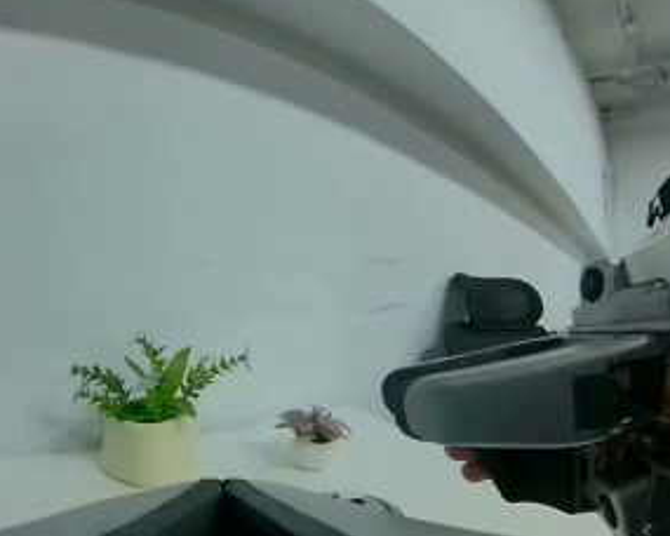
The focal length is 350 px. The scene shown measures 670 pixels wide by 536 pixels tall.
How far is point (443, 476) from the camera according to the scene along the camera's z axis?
0.46 meters

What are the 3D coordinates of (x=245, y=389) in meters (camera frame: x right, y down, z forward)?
(-0.141, 0.201, 0.552)

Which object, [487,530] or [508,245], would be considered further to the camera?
[508,245]

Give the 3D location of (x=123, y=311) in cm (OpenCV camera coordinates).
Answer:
(-27.6, 5.5, 40.7)

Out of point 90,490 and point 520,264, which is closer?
point 90,490

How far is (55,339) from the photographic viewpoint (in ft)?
1.11

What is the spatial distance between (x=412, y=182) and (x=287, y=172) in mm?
389

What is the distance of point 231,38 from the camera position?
0.54 metres

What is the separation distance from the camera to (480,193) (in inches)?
46.67

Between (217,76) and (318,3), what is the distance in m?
0.22

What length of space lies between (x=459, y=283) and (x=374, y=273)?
35.2cm

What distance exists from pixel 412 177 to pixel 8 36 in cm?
84.1

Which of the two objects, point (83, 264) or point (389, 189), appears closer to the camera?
point (83, 264)

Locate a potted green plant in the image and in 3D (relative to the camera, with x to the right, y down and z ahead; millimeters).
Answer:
(156, 429), at (-189, 179, 329)

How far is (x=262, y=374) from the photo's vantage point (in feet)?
1.90

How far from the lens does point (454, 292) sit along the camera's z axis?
102.5 centimetres

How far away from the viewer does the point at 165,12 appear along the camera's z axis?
451 mm

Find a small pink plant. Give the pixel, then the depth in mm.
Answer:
(311, 433), 431 mm

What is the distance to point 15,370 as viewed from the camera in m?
0.30
